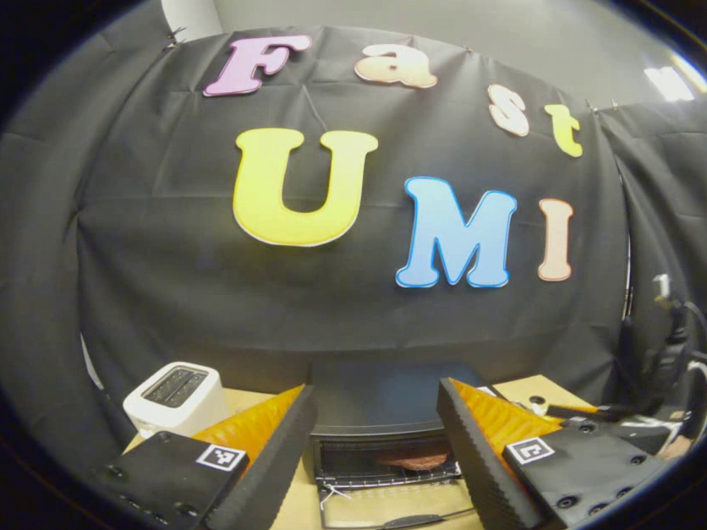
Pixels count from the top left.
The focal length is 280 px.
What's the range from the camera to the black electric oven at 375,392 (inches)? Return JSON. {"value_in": 16.3}
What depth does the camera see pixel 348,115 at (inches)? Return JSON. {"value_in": 24.1}
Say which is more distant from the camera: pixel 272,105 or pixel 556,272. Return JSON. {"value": "pixel 556,272"}
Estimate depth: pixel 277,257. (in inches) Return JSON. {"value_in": 24.0}
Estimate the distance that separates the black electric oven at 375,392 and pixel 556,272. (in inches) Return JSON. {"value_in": 29.9}
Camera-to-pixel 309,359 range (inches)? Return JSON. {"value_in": 26.0}
